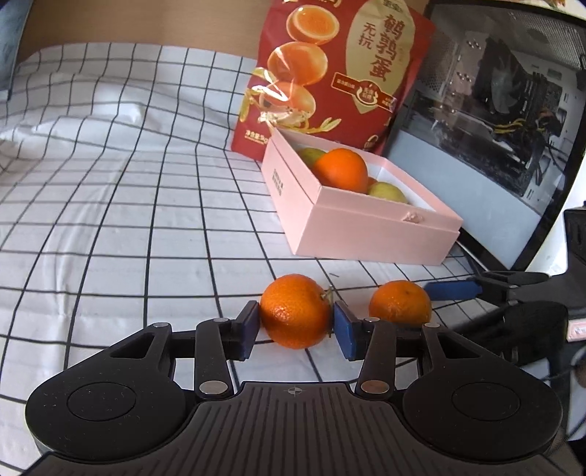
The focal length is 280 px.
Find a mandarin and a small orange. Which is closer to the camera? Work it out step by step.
Mandarin: at (342, 169), depth ≈ 28.3 cm
Small orange: at (296, 311), depth ≈ 12.9 cm
Compare the depths: 12.9 < 28.3
Answer: small orange
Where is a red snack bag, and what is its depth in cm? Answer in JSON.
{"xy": [336, 70], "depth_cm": 34.6}
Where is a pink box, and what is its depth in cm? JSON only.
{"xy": [326, 222], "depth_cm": 22.8}
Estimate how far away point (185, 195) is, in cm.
27.1
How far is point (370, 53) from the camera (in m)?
0.336
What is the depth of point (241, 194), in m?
0.309
